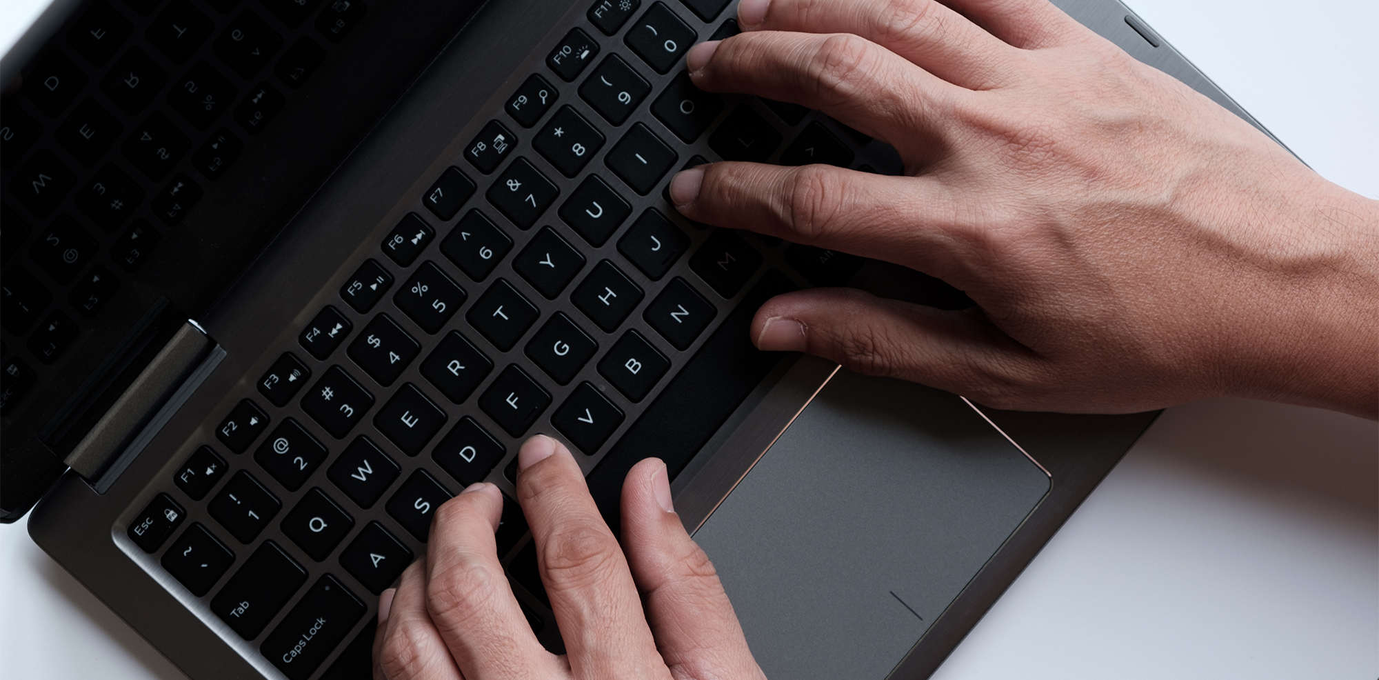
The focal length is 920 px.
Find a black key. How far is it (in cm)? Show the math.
Location: (258, 590)
Edge pixels: (227, 623), (288, 557)
Size in pixels = √((288 − 227)² + (623 − 557)²) = 90 px
True size ≈ 2.4 cm
Distance from the camera = focal length × true size / size in pixels = 920 × 2.4 / 90 = 24.5 cm
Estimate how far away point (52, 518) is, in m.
0.245
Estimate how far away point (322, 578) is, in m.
0.246
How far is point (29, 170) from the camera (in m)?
0.209
